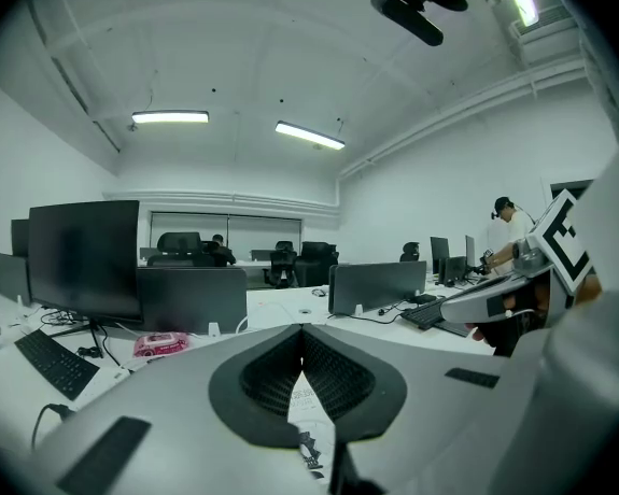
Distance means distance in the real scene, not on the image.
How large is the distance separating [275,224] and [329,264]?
250.0 centimetres

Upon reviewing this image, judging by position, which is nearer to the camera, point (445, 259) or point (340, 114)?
point (445, 259)

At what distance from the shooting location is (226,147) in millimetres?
2850

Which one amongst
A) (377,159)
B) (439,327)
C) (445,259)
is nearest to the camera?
(439,327)

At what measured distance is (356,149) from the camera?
129.94 inches

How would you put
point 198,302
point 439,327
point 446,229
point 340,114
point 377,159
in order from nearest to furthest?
point 198,302 < point 439,327 < point 446,229 < point 340,114 < point 377,159

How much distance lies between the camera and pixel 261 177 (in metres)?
3.201

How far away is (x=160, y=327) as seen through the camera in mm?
418

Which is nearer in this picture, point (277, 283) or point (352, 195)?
point (277, 283)

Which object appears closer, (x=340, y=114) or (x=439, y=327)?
(x=439, y=327)

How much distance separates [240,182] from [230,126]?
1130mm

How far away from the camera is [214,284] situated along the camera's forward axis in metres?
0.504

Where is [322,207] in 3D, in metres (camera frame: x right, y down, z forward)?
(0.306, -0.945, 3.727)

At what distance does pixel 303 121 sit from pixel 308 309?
10.326 feet

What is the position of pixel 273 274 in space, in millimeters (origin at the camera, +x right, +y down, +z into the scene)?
(-657, 514, 2944)

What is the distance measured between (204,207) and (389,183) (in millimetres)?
3650

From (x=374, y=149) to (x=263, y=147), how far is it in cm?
234.4

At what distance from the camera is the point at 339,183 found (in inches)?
160.27

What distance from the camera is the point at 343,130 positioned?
9.095ft

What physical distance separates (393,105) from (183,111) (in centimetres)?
320.2

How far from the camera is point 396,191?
2.659 metres

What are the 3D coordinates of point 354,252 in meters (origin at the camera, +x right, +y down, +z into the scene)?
(1.025, 0.111, 3.623)

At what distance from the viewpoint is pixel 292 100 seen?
2.069m
